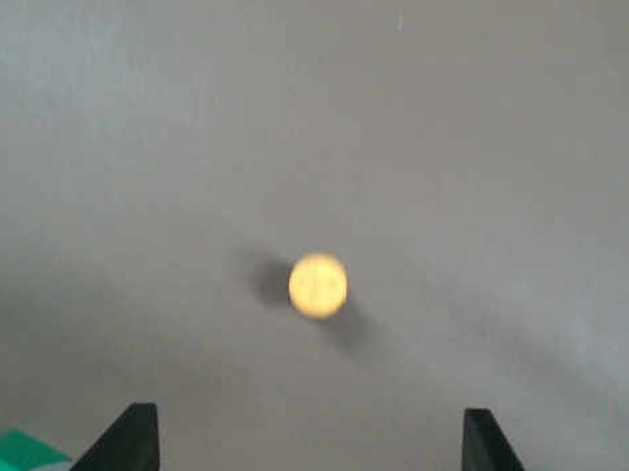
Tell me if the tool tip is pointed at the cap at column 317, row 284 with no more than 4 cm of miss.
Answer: Yes.
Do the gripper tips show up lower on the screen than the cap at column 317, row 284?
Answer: Yes.
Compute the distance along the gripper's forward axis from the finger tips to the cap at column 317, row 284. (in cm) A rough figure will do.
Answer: 18
